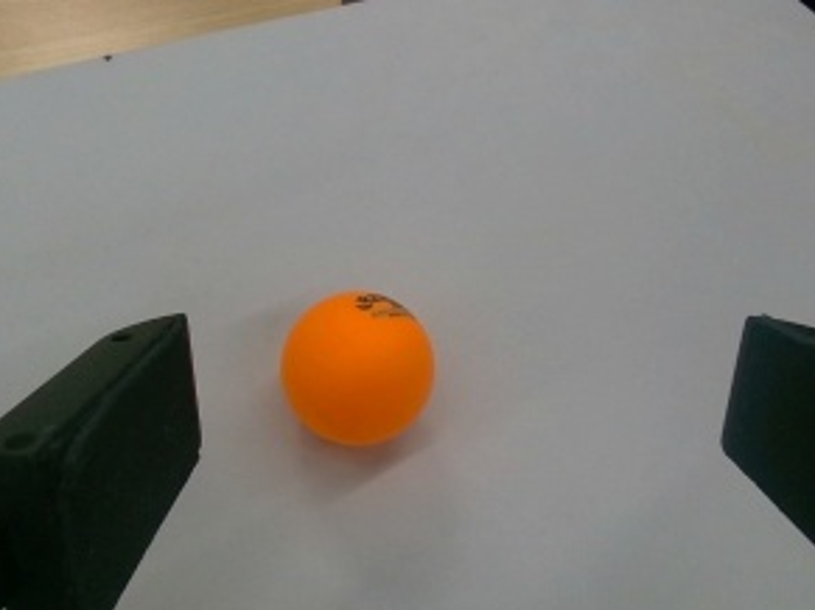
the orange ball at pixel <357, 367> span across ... 0.04 m
